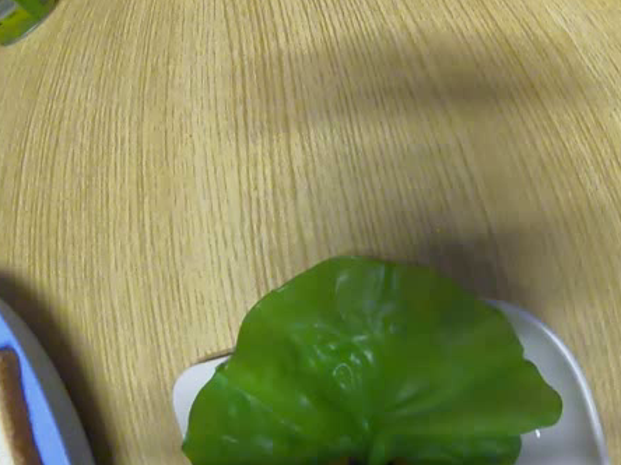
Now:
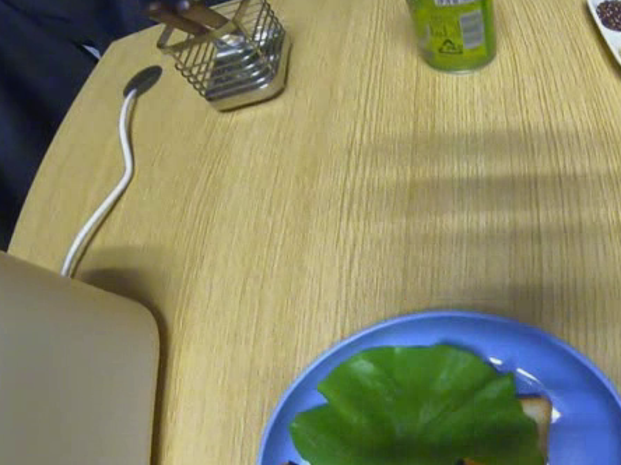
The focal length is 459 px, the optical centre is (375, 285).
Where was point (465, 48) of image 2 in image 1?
[0, 19]
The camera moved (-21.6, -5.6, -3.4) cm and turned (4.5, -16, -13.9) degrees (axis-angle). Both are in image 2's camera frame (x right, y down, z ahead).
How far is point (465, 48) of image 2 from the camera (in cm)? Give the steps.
In image 1: (0, 19)
Lens distortion: too large to triangulate
Estimated depth ≈ 29.7 cm
